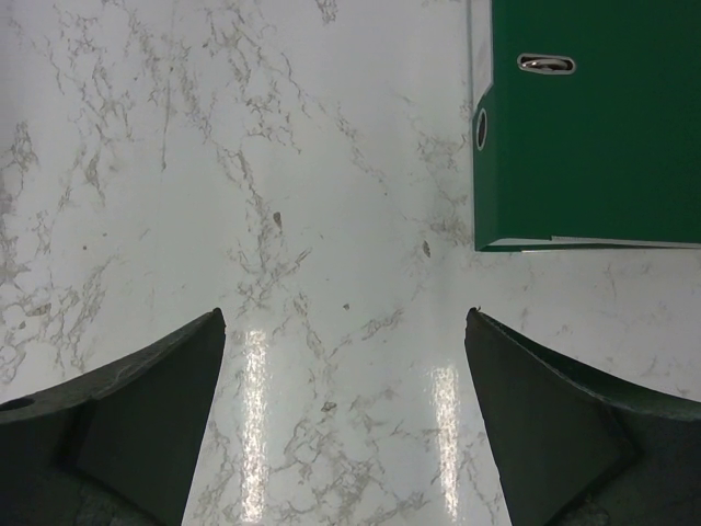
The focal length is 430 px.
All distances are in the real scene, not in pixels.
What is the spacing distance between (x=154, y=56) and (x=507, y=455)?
1.462ft

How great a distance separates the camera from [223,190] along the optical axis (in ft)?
1.25

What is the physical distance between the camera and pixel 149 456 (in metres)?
0.10

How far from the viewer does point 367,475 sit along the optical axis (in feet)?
1.10

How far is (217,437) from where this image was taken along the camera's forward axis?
0.36 metres

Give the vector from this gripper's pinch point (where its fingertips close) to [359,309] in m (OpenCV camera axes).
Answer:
(0.011, 0.017, 0.203)

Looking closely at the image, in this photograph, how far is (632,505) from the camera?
2.61 inches

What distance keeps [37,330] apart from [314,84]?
0.34m

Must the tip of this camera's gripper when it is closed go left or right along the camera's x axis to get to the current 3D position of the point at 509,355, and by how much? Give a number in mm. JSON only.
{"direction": "right", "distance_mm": 43}

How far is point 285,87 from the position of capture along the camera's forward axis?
38.3 centimetres

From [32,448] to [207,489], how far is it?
34.1cm

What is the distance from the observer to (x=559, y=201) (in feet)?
0.90

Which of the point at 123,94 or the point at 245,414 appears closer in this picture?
the point at 245,414

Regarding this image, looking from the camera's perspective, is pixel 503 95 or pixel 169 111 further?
pixel 169 111

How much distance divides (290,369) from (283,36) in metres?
0.30

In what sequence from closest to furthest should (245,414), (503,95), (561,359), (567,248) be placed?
(561,359), (503,95), (567,248), (245,414)

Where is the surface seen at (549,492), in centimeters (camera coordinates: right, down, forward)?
(4.2, 4.8, 8.8)

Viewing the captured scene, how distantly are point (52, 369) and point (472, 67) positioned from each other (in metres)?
0.45

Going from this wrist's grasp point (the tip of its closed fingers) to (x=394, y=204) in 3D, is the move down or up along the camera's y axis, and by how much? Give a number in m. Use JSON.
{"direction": "up", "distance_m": 0.070}

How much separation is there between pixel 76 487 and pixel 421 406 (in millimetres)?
296

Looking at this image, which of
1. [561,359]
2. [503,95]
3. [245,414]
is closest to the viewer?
[561,359]

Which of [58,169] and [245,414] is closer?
[245,414]

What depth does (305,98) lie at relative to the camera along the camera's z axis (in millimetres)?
379

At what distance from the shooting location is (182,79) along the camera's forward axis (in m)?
0.40

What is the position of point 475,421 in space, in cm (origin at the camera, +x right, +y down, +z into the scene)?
(9.9, 12.2, 33.0)

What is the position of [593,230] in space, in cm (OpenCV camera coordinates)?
(15.9, -2.2, 27.6)

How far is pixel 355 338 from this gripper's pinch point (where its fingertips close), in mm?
205
